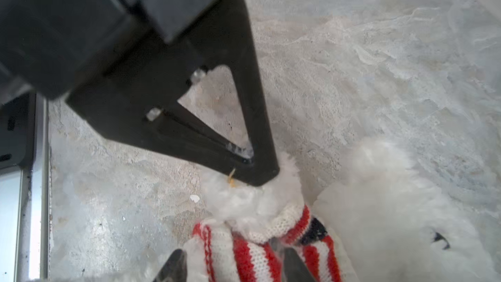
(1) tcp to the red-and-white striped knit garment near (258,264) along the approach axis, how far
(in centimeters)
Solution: 1.3 cm
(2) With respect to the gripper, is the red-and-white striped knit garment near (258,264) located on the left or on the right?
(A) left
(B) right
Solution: B
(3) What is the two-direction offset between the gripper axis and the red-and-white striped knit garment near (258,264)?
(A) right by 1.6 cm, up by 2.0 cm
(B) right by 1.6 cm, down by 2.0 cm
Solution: B
